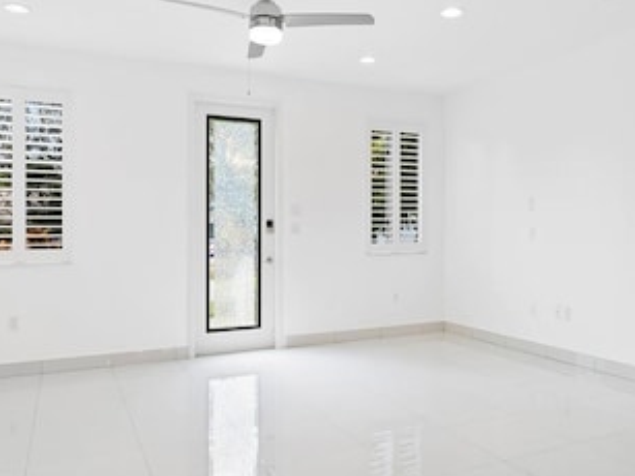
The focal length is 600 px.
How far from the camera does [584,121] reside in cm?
508

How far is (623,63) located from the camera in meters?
4.68

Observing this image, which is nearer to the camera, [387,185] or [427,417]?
[427,417]

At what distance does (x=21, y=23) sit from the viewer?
4.67 meters

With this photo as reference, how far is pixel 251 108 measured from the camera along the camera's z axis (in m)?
6.16

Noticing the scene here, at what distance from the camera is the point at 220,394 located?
4673 millimetres

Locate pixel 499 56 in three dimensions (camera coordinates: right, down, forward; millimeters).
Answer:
(1701, -1666, 5402)

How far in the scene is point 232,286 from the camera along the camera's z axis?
6130 millimetres

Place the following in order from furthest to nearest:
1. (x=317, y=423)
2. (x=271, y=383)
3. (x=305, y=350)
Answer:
(x=305, y=350) > (x=271, y=383) > (x=317, y=423)

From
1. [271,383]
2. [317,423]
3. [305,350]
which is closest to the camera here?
[317,423]

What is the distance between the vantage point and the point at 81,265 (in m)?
5.44

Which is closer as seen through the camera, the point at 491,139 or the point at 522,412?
the point at 522,412

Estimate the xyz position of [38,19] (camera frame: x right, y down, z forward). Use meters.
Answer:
(-2.03, -1.60, 4.56)

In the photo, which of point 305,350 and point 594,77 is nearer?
point 594,77

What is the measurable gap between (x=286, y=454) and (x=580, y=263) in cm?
318

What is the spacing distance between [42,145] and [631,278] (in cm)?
506

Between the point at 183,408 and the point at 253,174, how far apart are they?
2664 millimetres

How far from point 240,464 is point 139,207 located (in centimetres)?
302

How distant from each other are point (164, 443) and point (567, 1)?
154 inches

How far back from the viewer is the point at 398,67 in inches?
226

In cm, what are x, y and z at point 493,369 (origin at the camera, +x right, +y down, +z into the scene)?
(160, 118, 523)

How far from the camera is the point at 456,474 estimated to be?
10.0 feet

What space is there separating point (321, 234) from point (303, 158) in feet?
2.73
